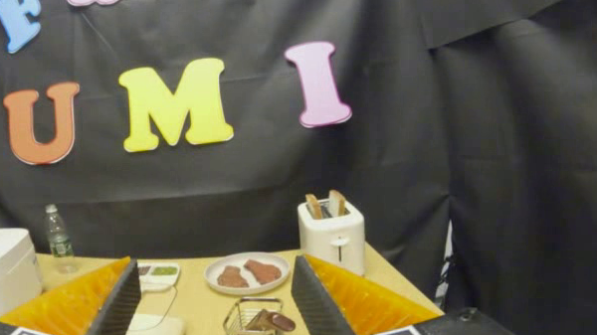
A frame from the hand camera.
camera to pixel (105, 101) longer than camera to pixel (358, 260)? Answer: Yep.
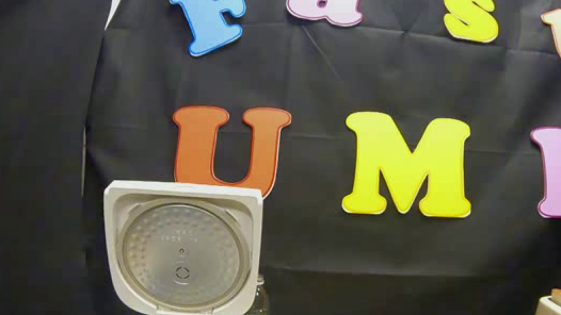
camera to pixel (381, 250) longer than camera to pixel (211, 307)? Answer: Yep.
